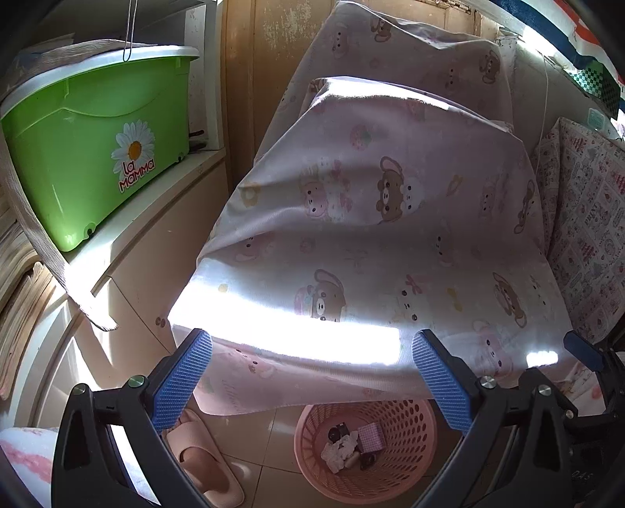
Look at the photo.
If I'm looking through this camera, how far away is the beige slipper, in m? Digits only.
0.374

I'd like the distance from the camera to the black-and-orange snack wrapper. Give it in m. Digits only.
Not in view

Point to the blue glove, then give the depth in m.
Not in the image

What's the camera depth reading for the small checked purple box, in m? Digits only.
0.432

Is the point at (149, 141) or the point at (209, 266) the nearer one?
point at (209, 266)

